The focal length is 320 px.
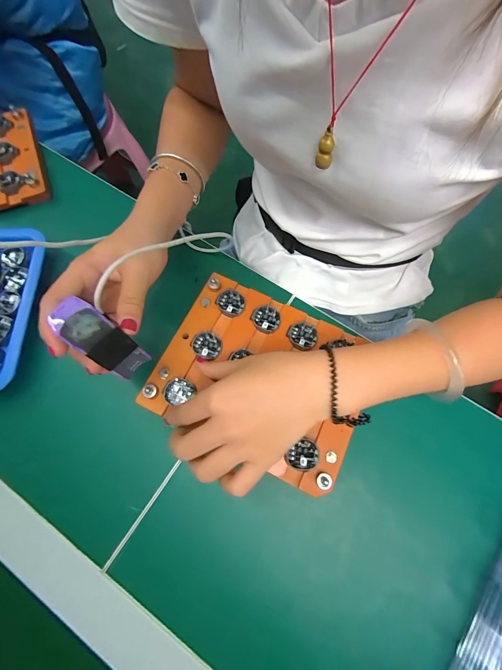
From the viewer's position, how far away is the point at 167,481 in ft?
0.955

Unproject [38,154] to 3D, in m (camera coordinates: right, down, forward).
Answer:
(-0.264, -0.227, 0.397)

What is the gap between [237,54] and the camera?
0.188 m

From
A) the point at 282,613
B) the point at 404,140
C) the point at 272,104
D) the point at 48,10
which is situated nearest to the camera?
the point at 404,140

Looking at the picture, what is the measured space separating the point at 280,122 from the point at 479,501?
0.351m

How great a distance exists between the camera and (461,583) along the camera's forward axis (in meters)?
0.261

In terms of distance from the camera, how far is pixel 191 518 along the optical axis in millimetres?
290

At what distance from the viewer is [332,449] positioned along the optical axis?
0.282 meters

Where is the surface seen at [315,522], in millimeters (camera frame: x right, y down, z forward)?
(58, 163, 285)

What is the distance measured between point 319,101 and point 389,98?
0.040 m

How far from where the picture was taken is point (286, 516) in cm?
29.0

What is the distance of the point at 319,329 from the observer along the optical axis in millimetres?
314

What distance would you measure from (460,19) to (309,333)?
23.1 cm

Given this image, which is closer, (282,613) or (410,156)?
(410,156)

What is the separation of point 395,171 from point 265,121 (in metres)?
0.095

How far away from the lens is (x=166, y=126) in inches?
12.86

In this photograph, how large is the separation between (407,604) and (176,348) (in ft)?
0.929

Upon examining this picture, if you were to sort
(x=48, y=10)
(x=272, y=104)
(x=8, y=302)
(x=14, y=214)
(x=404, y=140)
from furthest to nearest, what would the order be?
(x=48, y=10)
(x=14, y=214)
(x=8, y=302)
(x=272, y=104)
(x=404, y=140)

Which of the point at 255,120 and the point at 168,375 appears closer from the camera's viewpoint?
the point at 255,120

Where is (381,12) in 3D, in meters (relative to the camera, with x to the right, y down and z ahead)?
(0.061, -0.151, 0.136)

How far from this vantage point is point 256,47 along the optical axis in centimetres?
17.5

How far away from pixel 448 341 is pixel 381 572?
0.194 m
